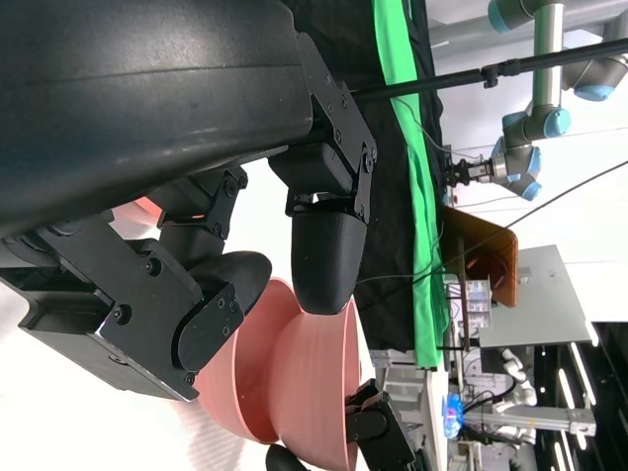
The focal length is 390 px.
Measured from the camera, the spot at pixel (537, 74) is 1.21 m away.
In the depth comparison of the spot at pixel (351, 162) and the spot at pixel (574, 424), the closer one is the spot at pixel (351, 162).
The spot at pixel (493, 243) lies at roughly 1.14 m from the camera.
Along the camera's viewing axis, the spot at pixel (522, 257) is 1.66 m out.
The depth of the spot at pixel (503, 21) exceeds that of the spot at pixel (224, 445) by 1.03 m.
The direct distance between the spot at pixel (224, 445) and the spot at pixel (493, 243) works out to 1.04 m.
